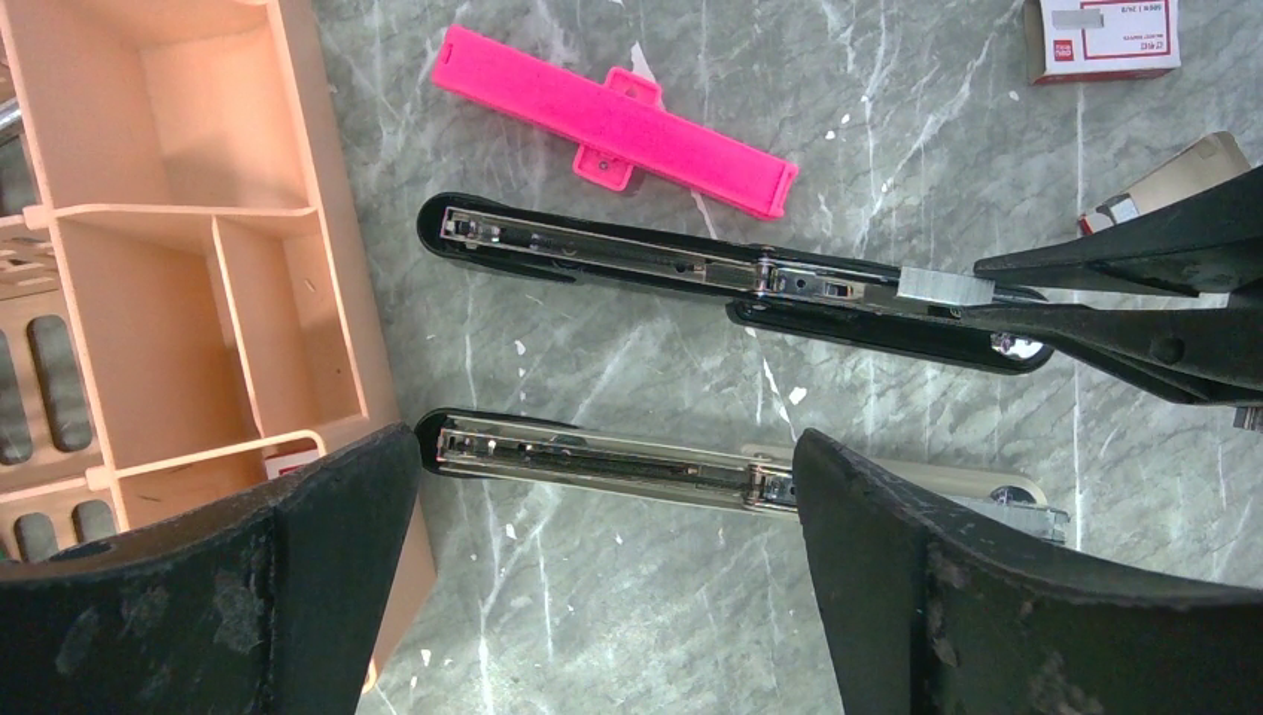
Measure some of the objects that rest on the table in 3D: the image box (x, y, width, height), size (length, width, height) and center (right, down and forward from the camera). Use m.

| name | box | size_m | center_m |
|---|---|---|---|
| pink plastic bar | [432, 25, 366, 194] | [0.155, 0.048, 0.024] | [-0.005, -0.100, 0.279] |

